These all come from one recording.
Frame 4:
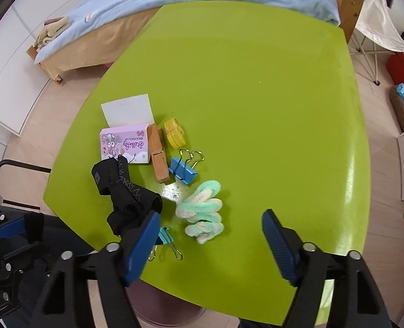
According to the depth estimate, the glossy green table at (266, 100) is 18 cm from the camera.
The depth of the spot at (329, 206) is 13 cm.
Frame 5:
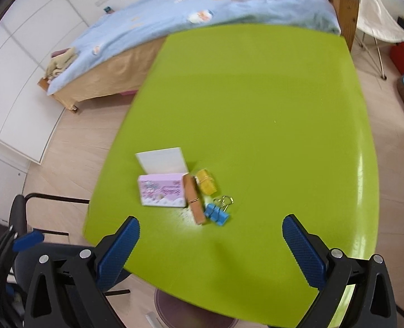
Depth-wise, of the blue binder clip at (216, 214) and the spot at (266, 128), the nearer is the blue binder clip at (216, 214).
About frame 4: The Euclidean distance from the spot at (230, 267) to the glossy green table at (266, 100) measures 18 cm.
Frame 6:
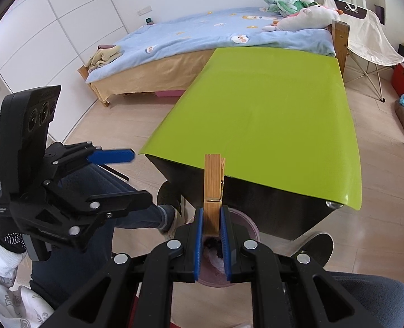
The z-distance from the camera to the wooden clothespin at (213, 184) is 12 cm.
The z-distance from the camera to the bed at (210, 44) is 65 cm.
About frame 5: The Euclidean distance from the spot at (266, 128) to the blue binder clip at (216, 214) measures 13 cm.
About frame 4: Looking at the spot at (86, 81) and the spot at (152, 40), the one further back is the spot at (86, 81).
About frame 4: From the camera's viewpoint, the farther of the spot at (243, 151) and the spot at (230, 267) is the spot at (243, 151).
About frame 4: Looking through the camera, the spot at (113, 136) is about 17 cm away.
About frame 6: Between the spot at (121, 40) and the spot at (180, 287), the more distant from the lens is the spot at (121, 40).
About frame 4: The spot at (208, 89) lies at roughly 19 cm from the camera.
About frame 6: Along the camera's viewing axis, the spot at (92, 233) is 10 cm out.
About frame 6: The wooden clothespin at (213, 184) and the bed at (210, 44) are 77 cm apart.
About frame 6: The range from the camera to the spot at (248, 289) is 46 cm.
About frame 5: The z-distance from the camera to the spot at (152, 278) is 18 cm.
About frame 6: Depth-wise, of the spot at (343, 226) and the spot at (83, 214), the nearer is the spot at (83, 214).
